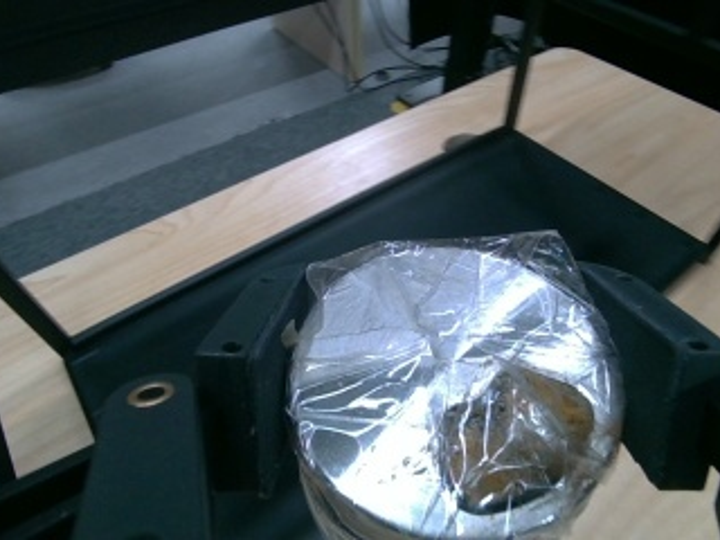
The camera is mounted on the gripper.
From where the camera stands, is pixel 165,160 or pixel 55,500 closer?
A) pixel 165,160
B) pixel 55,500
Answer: B
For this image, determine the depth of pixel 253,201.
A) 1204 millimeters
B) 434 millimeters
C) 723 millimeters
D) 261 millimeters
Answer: B
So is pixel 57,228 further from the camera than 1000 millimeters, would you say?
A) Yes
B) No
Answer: A
